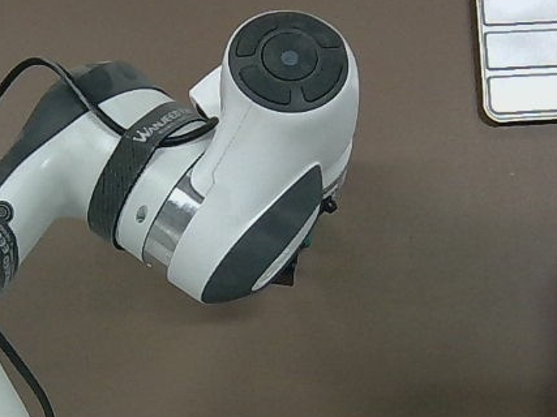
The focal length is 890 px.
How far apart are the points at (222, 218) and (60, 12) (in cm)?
45.3
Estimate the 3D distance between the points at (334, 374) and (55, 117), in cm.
41.6
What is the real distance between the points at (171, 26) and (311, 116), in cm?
41.9
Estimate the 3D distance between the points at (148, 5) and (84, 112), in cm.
38.1
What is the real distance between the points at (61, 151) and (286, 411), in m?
0.401
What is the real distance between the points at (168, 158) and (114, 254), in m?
0.340
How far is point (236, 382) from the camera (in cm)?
84.2
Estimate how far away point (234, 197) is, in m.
0.517
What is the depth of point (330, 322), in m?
0.847
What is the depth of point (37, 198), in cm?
52.4
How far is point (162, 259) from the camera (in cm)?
54.1
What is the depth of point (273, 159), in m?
0.514
